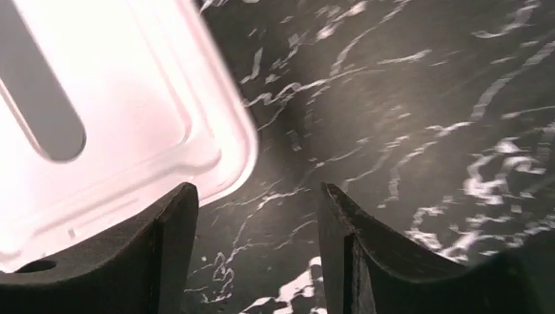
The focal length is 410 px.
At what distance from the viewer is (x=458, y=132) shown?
0.251 m

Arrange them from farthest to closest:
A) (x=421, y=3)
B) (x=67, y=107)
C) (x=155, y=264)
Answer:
(x=67, y=107) > (x=421, y=3) > (x=155, y=264)

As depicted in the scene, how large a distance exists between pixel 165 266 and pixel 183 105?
0.529 feet

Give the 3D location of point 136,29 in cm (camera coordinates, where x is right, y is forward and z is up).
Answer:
(-8.4, 24.3, 7.6)

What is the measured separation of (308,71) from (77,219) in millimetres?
178

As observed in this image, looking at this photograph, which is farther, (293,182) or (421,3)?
(293,182)

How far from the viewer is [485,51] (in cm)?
23.9

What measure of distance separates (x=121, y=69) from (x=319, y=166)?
0.445ft

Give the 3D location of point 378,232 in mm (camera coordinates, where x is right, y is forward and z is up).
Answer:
(23, 96, -17)

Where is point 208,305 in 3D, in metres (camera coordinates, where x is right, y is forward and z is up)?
(-0.048, 0.289, -0.103)

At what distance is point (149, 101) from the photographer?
25.2 centimetres

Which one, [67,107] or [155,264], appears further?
[67,107]

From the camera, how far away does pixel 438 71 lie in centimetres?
24.3

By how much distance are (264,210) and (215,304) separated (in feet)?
0.256

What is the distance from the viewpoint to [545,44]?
236 mm

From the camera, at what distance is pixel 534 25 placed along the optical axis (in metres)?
0.234

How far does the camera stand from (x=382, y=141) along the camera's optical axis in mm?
255

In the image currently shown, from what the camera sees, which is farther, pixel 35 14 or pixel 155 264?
pixel 35 14

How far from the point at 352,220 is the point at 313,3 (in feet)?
0.563

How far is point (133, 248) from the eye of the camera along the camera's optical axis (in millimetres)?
86

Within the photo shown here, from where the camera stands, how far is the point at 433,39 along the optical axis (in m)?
0.239

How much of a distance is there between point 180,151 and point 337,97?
0.335ft

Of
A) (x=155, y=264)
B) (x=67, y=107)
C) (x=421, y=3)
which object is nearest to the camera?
(x=155, y=264)
